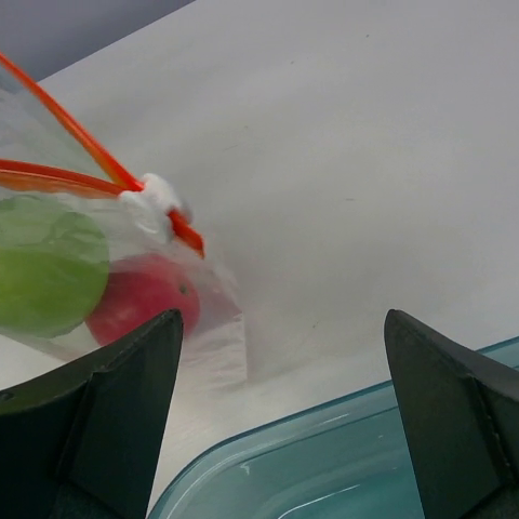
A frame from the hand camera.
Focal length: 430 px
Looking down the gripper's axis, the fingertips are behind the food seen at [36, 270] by 62 mm.
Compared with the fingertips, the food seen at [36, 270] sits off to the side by 133 mm to the left.
